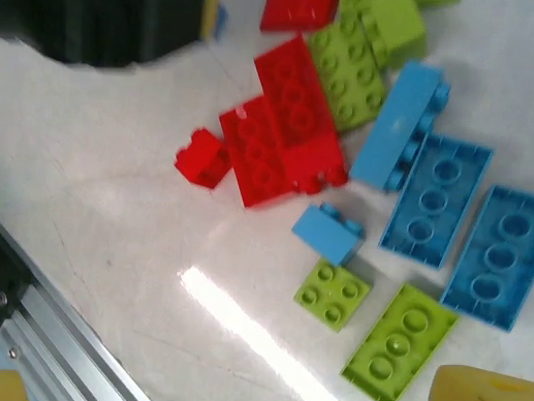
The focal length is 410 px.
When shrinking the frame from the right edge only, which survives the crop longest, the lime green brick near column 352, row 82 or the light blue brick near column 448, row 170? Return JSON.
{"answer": "the lime green brick"}
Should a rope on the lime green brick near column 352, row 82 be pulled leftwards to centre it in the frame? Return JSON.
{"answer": "yes"}
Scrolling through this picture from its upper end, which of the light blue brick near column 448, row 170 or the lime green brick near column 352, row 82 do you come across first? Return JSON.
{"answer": "the lime green brick"}
